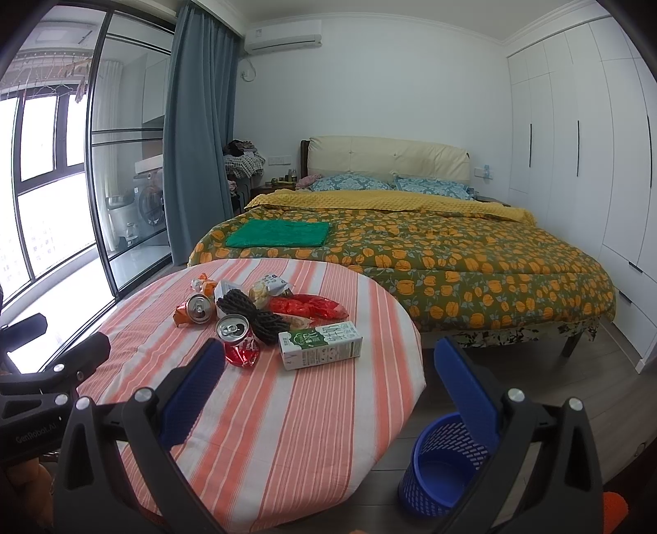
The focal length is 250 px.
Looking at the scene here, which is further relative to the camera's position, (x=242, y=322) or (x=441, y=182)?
(x=441, y=182)

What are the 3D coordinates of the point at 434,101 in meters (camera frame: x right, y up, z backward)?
(1.115, 1.791, -2.033)

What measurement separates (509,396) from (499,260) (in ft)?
2.83

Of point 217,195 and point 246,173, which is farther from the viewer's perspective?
point 246,173

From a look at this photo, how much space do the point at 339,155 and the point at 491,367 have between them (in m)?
2.22

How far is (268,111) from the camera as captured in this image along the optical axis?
2.34m

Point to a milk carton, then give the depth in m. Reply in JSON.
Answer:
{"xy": [320, 344], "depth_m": 0.355}

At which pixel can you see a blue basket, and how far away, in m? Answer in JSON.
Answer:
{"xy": [446, 464], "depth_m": 0.517}

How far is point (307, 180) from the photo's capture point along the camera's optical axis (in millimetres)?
2349

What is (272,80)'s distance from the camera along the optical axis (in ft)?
7.10

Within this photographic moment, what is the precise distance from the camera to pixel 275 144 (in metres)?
2.50

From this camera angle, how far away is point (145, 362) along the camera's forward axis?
13.06 inches

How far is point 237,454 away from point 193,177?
6.660 ft

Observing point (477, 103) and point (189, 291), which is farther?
point (477, 103)

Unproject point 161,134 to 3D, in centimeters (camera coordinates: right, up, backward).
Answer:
(-146.1, 121.1, -160.7)

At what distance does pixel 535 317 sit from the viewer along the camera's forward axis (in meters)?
0.60

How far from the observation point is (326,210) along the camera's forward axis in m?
1.29

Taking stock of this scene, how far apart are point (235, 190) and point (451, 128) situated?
2.35m

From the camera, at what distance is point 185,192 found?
1.68 meters
